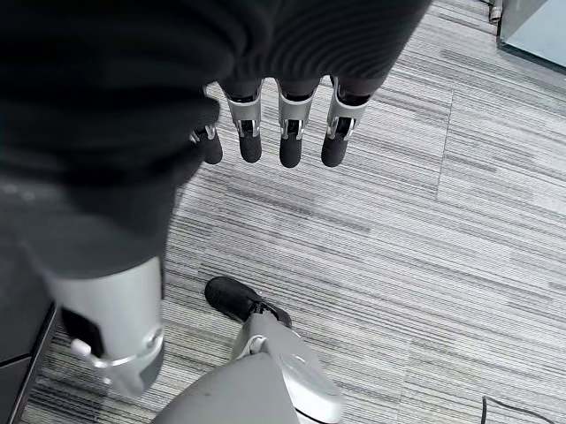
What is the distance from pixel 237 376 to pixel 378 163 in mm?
559

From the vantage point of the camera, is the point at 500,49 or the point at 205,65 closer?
the point at 205,65

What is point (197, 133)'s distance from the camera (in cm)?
15.0

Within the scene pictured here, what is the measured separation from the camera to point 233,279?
0.54m

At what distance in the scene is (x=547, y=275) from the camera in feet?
1.93

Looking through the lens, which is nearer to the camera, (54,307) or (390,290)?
(54,307)

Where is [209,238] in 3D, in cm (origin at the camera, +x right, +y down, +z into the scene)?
(-12.2, 2.7, 56.6)

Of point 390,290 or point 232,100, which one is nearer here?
point 232,100

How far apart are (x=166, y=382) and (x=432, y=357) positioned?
1.653ft

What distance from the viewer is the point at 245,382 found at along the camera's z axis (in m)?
0.18

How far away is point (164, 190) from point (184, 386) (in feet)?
1.82

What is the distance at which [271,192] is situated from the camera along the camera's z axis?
590 millimetres

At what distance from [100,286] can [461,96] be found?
0.84 metres

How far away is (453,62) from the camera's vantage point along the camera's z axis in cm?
68.2

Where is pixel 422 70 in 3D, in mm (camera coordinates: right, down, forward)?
(369, -373, 673)

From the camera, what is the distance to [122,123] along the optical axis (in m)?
0.05

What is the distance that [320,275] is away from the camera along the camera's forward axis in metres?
0.56

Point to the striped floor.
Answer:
(425, 265)
